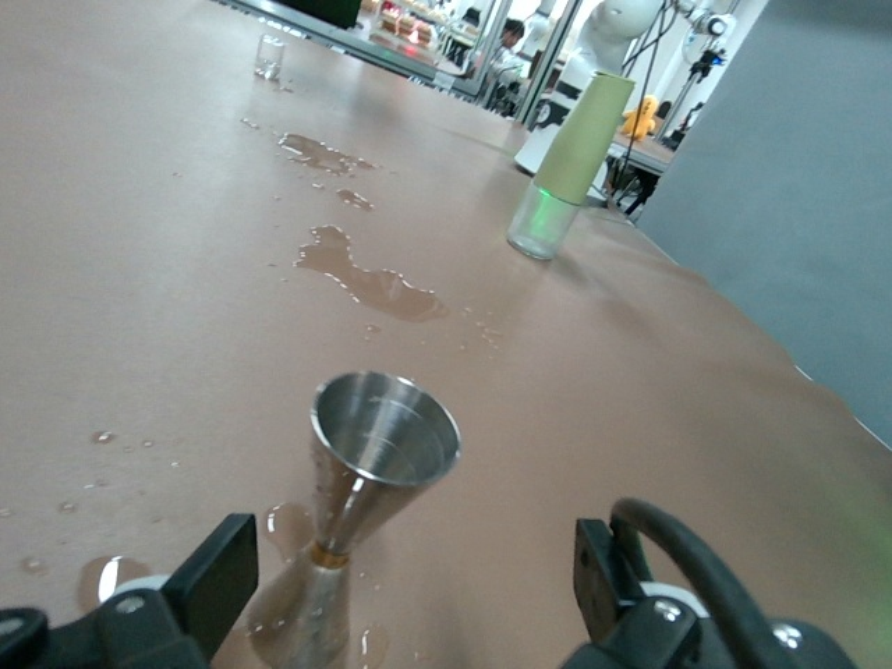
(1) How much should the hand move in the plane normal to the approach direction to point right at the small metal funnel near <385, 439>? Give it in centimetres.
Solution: 1.2 left, then 2.7 up
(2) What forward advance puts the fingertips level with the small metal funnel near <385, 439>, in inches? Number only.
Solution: 0.9
